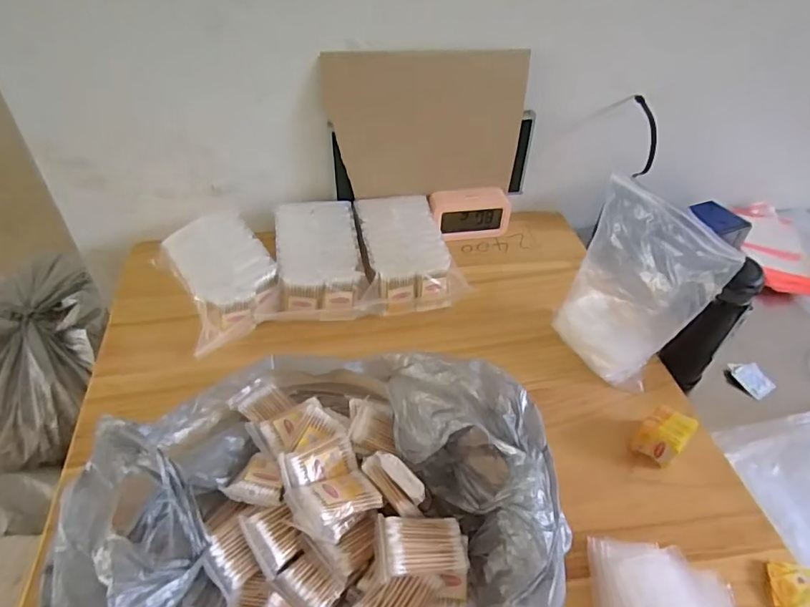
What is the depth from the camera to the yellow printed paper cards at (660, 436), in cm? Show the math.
Opposite edges: (679, 411), (648, 458)
Real size across the view ≈ 6.7 cm
Size in the image = √((679 - 648)² + (458 - 411)²) = 56 px
Focal length ≈ 520 px
Depth = focal length × real size / size in the image = 520 × 6.7 / 56 = 62.2 cm
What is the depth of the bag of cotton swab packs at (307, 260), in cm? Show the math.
Opposite edges: (313, 201), (313, 319)
Real size across the view ≈ 18.6 cm
Size in the image = 319 - 201 = 118 px
Depth = focal length × real size / size in the image = 520 × 18.6 / 118 = 82.0 cm
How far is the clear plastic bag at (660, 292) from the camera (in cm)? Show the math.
Opposite edges: (687, 209), (575, 353)
Real size across the view ≈ 23.5 cm
Size in the image = √((687 - 575)² + (353 - 209)²) = 182 px
Depth = focal length × real size / size in the image = 520 × 23.5 / 182 = 67.1 cm
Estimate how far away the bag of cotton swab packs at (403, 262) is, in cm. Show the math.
Opposite edges: (410, 195), (410, 312)
Real size across the view ≈ 19.0 cm
Size in the image = 312 - 195 = 117 px
Depth = focal length × real size / size in the image = 520 × 19.0 / 117 = 84.4 cm
